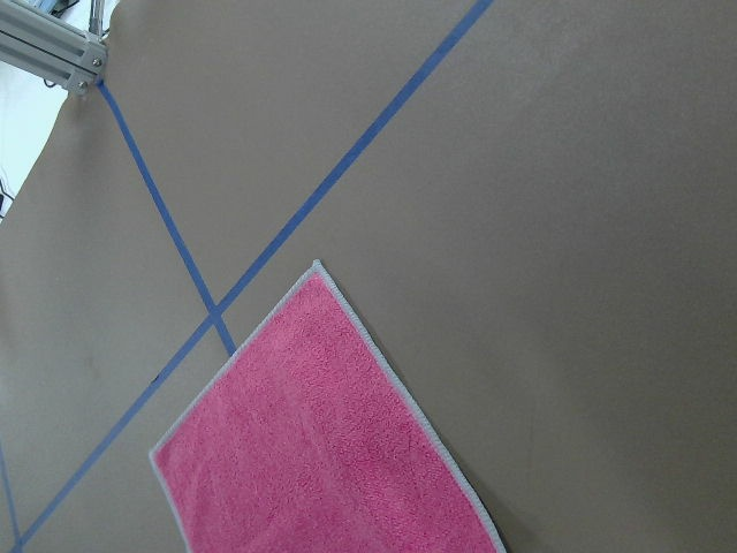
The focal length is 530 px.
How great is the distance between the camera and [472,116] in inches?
13.41

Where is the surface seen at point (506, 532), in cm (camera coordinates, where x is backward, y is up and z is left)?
(-29.1, -14.2, -7.5)

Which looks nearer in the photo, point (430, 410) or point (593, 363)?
point (593, 363)

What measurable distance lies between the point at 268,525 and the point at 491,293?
0.233m

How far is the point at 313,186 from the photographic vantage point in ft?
1.347

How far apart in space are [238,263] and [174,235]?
98mm

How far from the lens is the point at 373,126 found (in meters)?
0.386

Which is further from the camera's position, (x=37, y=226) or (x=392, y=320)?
(x=37, y=226)

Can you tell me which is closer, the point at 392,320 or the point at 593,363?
the point at 593,363

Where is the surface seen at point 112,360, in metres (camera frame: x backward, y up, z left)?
(-0.534, -0.086, 0.258)

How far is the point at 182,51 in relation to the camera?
1.771 feet

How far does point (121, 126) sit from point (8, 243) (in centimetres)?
27.4

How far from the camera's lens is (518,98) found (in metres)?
0.324

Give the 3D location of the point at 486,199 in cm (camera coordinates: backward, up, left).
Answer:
(-32.7, 4.6, -7.2)

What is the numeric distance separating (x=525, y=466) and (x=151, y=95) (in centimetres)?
50.9

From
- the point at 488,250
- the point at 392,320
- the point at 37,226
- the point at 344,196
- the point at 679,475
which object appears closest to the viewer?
the point at 679,475

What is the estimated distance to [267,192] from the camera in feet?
1.440

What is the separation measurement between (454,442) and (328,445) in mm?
88

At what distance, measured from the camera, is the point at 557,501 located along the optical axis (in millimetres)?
279

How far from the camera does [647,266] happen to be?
27.1 cm

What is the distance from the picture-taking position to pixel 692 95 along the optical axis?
27.0cm

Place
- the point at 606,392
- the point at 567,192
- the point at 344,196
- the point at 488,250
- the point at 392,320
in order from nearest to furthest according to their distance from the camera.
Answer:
the point at 606,392 → the point at 567,192 → the point at 488,250 → the point at 392,320 → the point at 344,196

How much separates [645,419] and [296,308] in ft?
0.786
